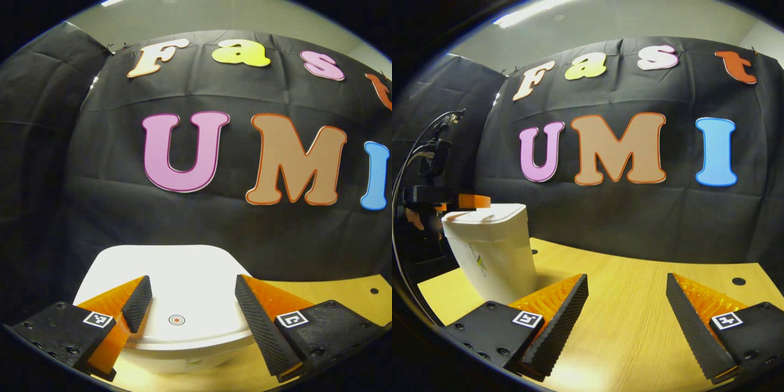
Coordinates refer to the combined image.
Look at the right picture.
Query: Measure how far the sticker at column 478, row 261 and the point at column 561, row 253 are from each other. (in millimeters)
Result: Close to 450 mm.
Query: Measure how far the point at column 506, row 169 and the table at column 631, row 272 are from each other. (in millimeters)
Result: Close to 864 mm.
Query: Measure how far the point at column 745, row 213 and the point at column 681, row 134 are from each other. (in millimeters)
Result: Close to 408 mm.
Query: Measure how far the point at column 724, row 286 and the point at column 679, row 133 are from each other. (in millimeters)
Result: Close to 619 mm.
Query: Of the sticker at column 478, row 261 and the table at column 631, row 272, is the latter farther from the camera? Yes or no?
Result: Yes.
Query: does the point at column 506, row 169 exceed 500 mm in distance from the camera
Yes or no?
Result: Yes.
